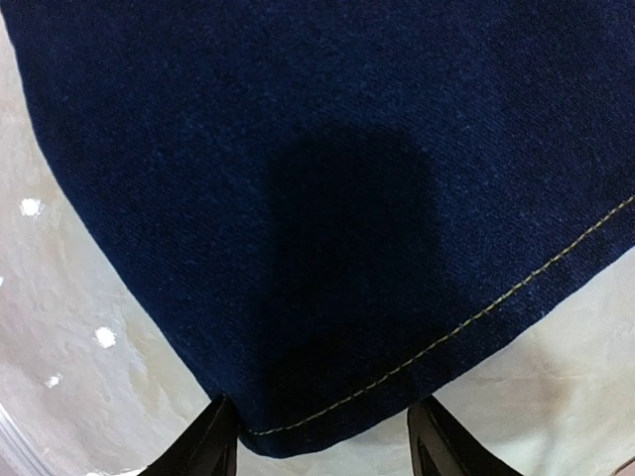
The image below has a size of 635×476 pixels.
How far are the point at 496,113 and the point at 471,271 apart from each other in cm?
4.6

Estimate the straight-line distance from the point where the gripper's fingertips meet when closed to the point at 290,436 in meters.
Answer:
0.018

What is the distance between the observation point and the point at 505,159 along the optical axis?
0.085 meters

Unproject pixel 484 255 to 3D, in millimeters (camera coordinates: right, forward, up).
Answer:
(47, 89, -5)

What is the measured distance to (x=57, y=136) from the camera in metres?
0.099

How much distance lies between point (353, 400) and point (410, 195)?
6.4 centimetres

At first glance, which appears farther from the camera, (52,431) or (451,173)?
(52,431)

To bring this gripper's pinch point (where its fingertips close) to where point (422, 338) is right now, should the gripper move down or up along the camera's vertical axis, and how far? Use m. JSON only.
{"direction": "up", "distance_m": 0.023}

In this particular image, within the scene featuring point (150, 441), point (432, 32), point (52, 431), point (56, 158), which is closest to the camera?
point (432, 32)

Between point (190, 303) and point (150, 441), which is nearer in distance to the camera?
point (190, 303)

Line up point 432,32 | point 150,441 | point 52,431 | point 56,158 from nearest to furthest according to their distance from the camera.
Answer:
point 432,32, point 56,158, point 150,441, point 52,431

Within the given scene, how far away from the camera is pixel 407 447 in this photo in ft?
0.358

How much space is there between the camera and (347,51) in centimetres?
8.3

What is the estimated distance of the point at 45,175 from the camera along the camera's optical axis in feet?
0.368

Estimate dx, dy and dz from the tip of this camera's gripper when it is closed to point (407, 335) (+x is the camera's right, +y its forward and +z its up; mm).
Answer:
(25, 2, 23)

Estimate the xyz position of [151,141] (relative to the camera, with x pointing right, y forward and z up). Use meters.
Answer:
(-0.053, 0.095, 0.030)

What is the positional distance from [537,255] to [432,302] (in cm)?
3.5

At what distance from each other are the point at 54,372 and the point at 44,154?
0.119 meters

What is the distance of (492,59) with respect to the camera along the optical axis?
3.14 inches

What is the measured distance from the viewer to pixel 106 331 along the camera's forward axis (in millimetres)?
121

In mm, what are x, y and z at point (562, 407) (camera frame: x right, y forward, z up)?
(94, 96, -66)

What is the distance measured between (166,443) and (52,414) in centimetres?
10.0

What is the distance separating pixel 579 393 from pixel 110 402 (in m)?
0.208

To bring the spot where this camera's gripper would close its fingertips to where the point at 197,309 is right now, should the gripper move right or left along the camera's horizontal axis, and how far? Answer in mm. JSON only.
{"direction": "left", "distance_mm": 40}

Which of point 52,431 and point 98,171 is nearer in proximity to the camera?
point 98,171

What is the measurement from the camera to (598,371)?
9.1 centimetres

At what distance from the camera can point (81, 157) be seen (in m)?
0.098
